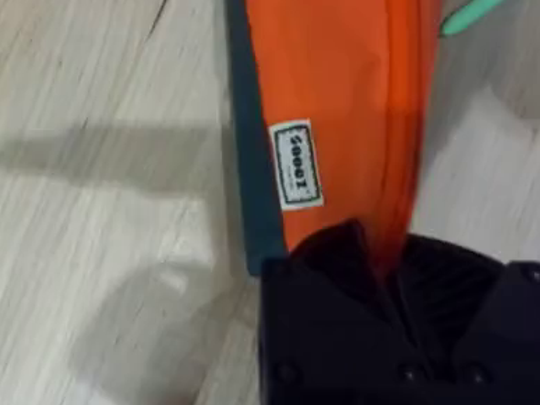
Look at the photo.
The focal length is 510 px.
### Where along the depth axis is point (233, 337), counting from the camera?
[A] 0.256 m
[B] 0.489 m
A

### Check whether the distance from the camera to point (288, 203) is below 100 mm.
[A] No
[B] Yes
A

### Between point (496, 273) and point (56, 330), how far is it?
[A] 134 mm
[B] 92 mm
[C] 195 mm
C

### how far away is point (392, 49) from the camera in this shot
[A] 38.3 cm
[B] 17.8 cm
B

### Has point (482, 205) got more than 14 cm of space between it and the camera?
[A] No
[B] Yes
B

